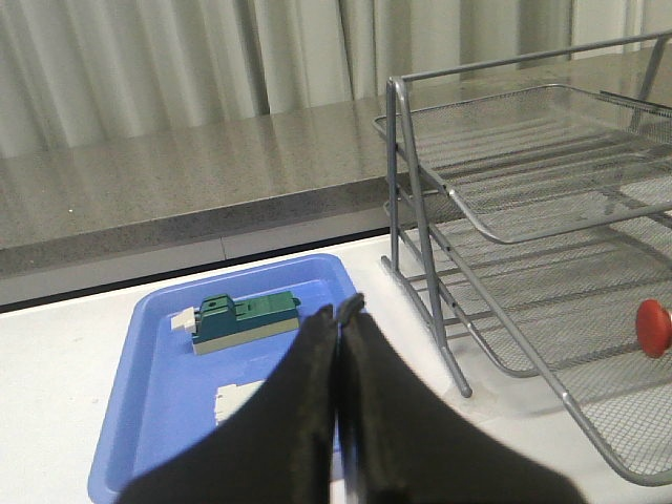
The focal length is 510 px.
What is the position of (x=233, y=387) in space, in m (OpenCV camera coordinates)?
(-0.092, 0.142, 0.461)

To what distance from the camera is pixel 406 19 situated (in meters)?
1.268

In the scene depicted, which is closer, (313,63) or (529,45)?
(313,63)

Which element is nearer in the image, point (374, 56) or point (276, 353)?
point (276, 353)

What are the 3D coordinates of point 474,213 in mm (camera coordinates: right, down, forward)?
(106, -12, 396)

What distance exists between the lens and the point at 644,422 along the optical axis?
41.3 cm

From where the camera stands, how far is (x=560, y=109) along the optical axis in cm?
67.6

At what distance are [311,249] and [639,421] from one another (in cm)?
48.5

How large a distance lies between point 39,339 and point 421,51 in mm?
1062

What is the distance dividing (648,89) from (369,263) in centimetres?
38.2

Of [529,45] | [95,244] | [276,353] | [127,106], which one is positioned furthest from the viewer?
[529,45]

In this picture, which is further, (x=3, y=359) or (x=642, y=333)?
(x=3, y=359)

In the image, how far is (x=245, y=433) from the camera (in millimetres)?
71

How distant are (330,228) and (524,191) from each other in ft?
1.106

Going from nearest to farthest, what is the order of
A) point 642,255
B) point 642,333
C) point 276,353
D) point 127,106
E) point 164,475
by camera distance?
point 164,475 < point 642,333 < point 276,353 < point 642,255 < point 127,106

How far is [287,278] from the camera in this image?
68.1cm

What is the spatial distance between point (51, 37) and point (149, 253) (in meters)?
0.691

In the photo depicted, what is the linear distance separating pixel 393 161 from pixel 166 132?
2.806 feet

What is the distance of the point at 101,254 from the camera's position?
2.378 ft

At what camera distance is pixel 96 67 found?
1179mm

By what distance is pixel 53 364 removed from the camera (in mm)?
601

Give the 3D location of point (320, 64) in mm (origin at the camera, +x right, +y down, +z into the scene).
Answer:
(-38, -395, 1242)

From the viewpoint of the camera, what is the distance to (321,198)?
29.48 inches
